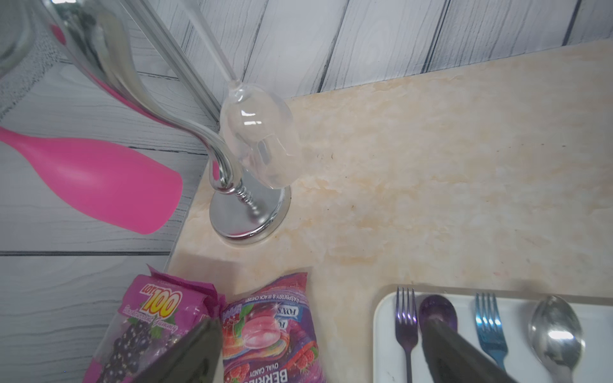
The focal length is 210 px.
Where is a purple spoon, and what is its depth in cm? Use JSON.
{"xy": [435, 307], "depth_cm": 22.9}
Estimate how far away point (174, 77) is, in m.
0.47
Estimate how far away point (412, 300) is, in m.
0.24
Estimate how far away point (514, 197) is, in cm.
28.3
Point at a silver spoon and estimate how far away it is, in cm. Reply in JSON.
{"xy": [554, 330], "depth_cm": 19.4}
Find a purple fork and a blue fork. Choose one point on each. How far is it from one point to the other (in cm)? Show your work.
Purple fork: pixel (407, 337), depth ≈ 23.2 cm
Blue fork: pixel (490, 334), depth ≈ 21.6 cm
Difference in the image plane ≈ 7.8 cm
Depth difference = 23.2 − 21.6 = 1.6 cm
Straight-line distance = √(difference in the image plane² + depth difference²) = √(7.8² + 1.6²) = 8.0 cm
